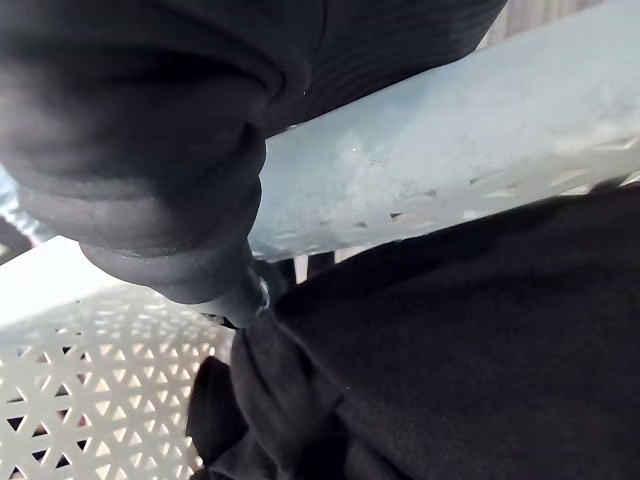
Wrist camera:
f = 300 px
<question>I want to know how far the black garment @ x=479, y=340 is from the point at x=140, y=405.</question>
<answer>About 19.5 centimetres.</answer>
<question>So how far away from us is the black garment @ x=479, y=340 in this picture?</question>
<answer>About 9.3 centimetres.</answer>
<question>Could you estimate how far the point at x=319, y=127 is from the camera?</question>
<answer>About 7.6 centimetres.</answer>
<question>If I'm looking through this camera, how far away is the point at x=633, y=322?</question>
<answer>About 8.2 centimetres.</answer>
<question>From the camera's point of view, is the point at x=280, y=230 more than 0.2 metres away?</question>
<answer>No.</answer>
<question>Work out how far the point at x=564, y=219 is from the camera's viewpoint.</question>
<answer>About 9.4 centimetres.</answer>
